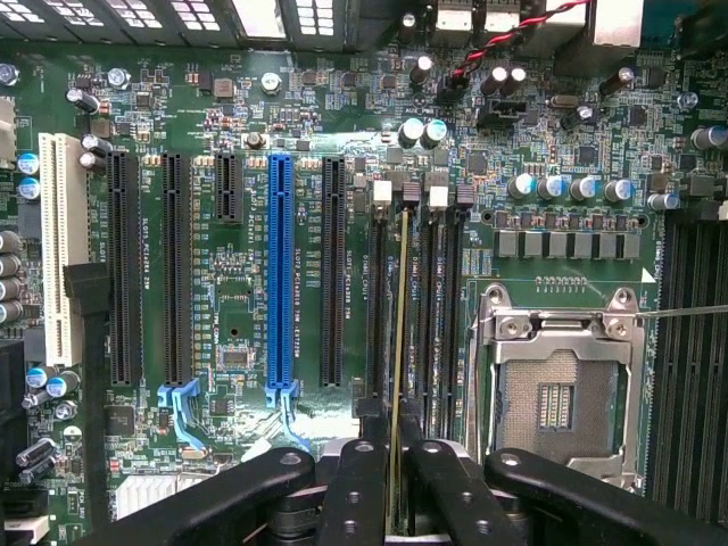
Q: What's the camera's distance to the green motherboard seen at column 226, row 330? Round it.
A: 0.18 m
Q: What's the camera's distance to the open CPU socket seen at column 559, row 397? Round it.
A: 0.19 m
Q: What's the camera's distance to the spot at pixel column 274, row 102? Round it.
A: 0.18 m
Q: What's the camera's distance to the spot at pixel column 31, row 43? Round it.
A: 0.17 m
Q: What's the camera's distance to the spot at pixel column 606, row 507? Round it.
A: 0.08 m
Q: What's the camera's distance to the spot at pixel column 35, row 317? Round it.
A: 0.18 m
